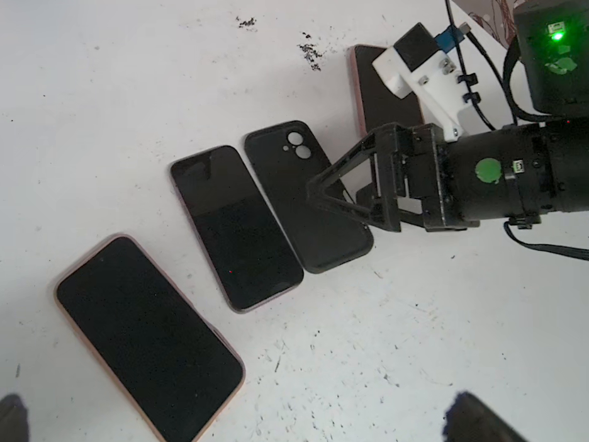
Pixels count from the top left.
> Let me know the depth of the bare phone at column 176, row 368. (Unit: mm)
The camera's distance to the bare phone at column 176, row 368 comes out to 308 millimeters.
> What is the real-world size of the bare phone at column 176, row 368 at its longest? (Unit: mm)
End to end, the bare phone at column 176, row 368 spans about 147 millimeters.
> Could you estimate how far the black phone case at column 331, row 239 is from the camera? (Unit: mm)
The camera is separated from the black phone case at column 331, row 239 by 391 millimeters.
